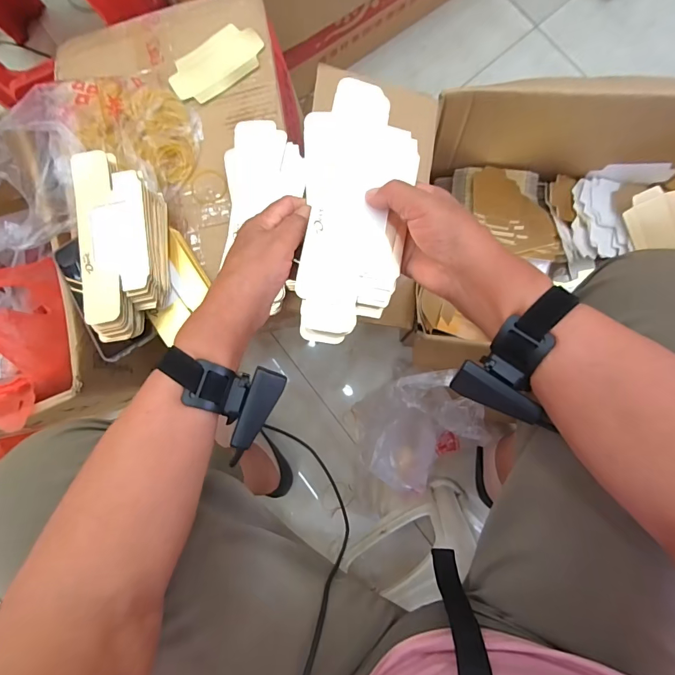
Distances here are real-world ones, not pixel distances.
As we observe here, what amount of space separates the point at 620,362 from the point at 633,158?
0.56 metres

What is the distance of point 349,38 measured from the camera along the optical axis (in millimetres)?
732

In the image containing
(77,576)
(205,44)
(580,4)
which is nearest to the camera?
(77,576)

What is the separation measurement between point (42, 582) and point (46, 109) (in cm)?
52.5

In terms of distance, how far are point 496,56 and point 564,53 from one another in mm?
131

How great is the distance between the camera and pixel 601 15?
0.79 metres

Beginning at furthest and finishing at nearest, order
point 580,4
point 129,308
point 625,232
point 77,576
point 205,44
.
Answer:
point 580,4 → point 625,232 → point 205,44 → point 129,308 → point 77,576

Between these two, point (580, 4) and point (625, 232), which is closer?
point (625, 232)

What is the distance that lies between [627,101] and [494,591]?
62.1 centimetres

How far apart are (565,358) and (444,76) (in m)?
0.77

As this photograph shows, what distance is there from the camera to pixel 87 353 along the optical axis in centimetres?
54.3

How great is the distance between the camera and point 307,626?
0.36m

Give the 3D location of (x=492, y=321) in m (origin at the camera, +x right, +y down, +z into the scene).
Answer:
(0.119, -0.012, 0.302)

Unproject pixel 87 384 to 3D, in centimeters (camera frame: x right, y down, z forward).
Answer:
(-35.1, 6.6, 54.8)

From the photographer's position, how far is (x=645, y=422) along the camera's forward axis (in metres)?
0.24

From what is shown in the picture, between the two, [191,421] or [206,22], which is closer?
[191,421]

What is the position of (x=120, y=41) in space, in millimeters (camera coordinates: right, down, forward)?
(-295, -401, 530)

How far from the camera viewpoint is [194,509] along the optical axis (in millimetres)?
297

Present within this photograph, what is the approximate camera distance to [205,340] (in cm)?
30.2

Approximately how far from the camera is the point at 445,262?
0.31 metres

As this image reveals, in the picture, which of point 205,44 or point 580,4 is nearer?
point 205,44

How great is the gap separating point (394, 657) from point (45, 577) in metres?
0.27

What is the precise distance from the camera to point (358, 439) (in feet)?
2.49
